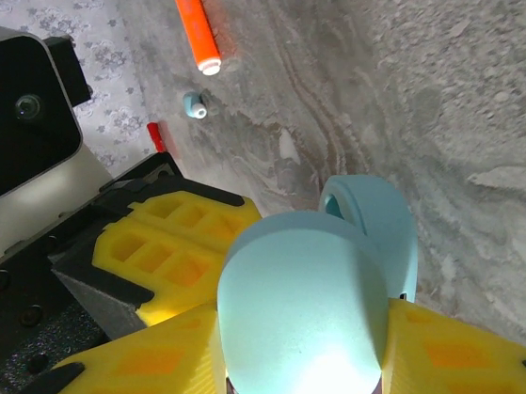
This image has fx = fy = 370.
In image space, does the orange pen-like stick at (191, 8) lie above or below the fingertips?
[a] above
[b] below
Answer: [a]
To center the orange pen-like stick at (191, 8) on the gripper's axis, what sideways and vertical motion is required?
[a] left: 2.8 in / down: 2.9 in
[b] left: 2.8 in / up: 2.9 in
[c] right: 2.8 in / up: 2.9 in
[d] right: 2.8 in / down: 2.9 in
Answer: [b]
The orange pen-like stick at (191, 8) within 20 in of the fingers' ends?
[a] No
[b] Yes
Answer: [b]
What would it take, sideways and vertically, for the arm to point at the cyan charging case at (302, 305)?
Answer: left: 0.0 in / up: 0.5 in
